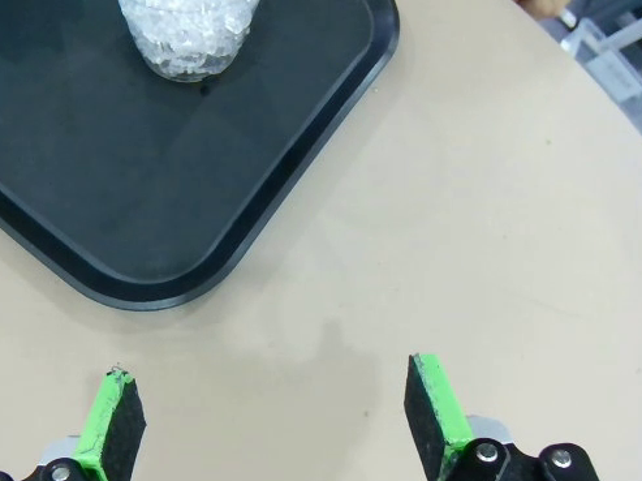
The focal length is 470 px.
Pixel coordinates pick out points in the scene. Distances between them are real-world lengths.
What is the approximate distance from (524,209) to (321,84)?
5.99 inches

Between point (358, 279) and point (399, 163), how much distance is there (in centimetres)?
7.5

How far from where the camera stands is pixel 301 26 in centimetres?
27.8

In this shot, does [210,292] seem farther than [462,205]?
No

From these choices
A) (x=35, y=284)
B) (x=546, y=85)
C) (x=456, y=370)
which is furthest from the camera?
(x=546, y=85)

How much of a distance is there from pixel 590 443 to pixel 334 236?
9.07 inches

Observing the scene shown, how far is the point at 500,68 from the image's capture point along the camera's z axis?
311 mm

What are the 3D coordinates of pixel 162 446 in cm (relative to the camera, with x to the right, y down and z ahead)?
(-8.1, 10.6, 21.8)

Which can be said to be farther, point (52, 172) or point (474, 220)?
point (474, 220)

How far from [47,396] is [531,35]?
0.413 metres

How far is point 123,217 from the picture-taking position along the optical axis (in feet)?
0.766

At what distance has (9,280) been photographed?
0.717 feet

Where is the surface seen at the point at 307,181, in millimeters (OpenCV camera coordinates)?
(-7, -33, 265)

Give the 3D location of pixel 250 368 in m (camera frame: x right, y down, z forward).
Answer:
(-0.036, 0.066, 0.237)

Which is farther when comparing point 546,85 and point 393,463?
point 546,85

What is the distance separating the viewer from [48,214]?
0.226 m

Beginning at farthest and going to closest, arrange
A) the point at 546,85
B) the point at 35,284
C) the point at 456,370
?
the point at 546,85
the point at 456,370
the point at 35,284

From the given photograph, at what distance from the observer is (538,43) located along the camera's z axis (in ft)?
1.071

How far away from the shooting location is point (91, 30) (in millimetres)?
255

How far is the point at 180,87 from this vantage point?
0.255 metres

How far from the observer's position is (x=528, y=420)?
264mm

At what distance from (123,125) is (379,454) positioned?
23.2cm

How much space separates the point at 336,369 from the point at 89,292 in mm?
135
